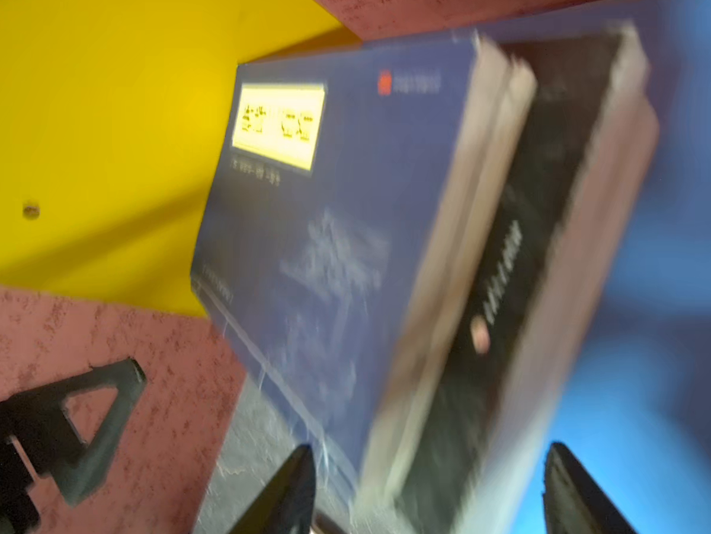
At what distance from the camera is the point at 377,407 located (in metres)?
0.117

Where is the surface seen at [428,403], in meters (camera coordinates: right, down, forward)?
(0.023, 0.039, 0.122)

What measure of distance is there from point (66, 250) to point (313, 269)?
13.9 cm

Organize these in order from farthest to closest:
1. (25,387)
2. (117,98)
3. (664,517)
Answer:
(25,387)
(117,98)
(664,517)

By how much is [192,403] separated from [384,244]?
0.594 meters

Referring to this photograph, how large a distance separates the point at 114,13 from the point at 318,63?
0.115 metres

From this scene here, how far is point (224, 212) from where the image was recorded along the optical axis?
0.759ft

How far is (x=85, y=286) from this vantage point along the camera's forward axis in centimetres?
22.8

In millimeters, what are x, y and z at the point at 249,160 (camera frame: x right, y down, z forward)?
(-52, -51, 214)

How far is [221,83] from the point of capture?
0.239m

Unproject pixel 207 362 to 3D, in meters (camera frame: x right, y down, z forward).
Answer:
(-0.206, 0.127, 0.630)

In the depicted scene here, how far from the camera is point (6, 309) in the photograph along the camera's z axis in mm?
498

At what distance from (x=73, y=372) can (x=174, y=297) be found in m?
0.380

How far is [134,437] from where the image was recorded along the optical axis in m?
0.601

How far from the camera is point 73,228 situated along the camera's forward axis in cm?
21.9

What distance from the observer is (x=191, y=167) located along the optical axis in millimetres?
242

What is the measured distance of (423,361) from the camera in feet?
0.386

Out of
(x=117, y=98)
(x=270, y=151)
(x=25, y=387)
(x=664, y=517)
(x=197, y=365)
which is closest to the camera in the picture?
(x=664, y=517)

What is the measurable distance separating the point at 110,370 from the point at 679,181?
0.908 feet

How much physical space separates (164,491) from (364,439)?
2.097 feet

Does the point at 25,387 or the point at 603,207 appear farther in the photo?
the point at 25,387

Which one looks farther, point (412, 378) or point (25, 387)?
point (25, 387)

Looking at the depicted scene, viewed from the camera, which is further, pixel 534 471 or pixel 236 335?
pixel 236 335
